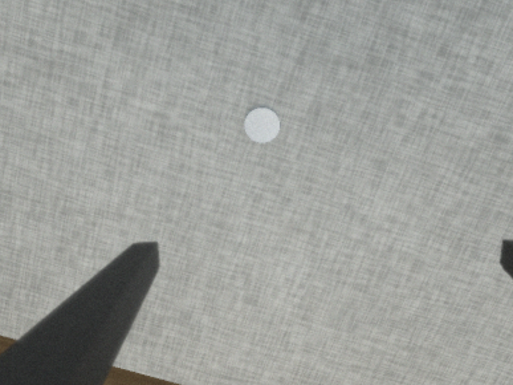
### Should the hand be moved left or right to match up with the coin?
left

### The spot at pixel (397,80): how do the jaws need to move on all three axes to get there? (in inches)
right 1.9 inches, up 1.1 inches and forward 4.5 inches

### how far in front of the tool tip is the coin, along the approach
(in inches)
4.4 inches

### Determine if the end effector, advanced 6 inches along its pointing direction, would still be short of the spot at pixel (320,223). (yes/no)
no

